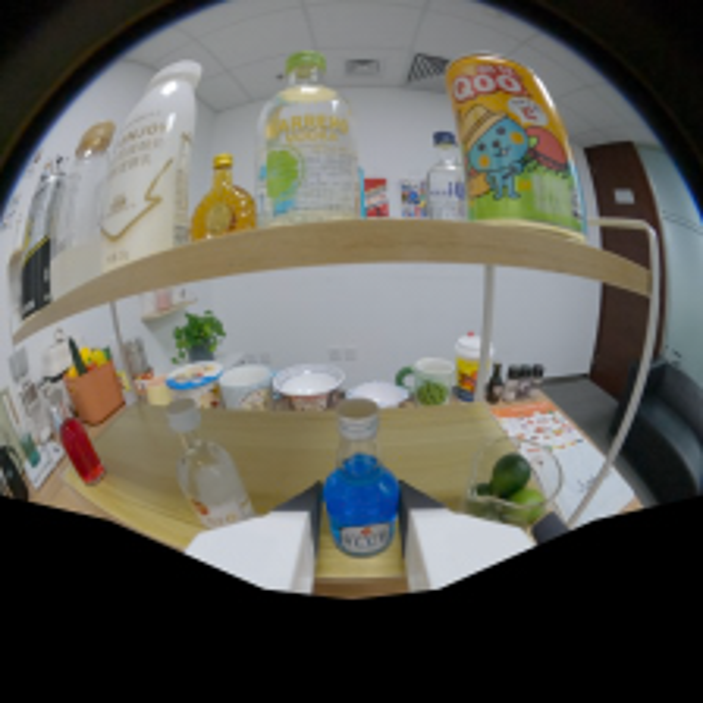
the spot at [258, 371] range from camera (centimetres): 59
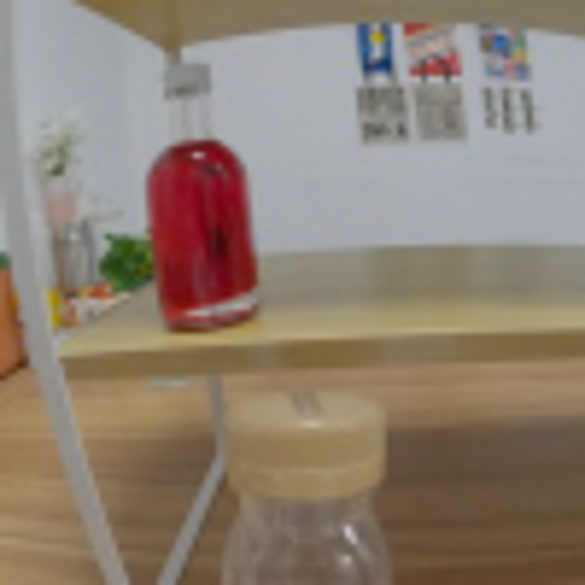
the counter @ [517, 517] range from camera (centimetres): 28
